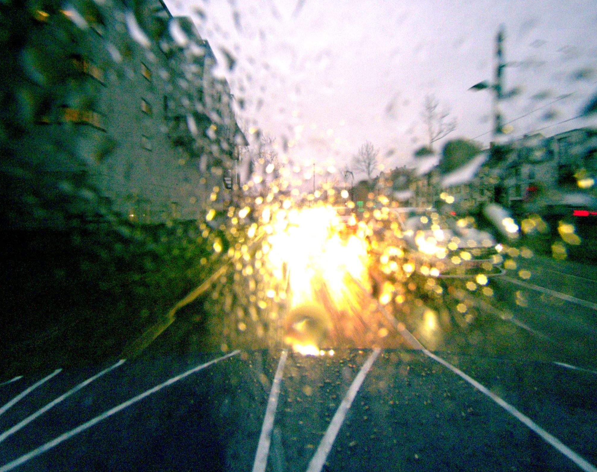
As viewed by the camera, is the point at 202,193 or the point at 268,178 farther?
the point at 202,193

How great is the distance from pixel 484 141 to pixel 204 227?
97.4ft

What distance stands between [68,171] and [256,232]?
11426mm

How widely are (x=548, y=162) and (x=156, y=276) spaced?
58113 millimetres

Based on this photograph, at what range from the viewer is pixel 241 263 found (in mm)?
8554

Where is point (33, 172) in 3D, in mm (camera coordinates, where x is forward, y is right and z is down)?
(14788, -15332, -3644)

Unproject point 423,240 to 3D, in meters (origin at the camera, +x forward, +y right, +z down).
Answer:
(6.24, 2.78, 0.08)

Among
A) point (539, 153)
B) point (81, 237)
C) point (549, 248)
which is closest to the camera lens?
point (549, 248)

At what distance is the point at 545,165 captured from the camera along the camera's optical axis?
44305 mm

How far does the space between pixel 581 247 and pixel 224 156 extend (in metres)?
37.0

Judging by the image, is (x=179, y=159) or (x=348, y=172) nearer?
(x=179, y=159)

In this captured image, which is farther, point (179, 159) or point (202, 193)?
point (202, 193)

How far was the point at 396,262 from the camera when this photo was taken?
6.33 m

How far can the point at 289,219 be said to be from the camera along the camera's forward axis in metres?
21.8

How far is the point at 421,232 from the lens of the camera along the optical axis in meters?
6.09

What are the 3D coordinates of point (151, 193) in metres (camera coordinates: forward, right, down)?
(22.23, -12.48, -3.60)

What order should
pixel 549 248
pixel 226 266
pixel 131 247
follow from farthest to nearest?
pixel 131 247 → pixel 549 248 → pixel 226 266

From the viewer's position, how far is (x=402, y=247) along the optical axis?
20.6 ft

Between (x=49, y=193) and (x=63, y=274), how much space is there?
12564 mm

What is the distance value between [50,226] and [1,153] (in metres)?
5.09

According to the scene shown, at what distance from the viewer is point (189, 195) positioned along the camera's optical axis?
100ft

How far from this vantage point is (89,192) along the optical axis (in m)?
15.2

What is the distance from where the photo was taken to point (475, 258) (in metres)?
5.85
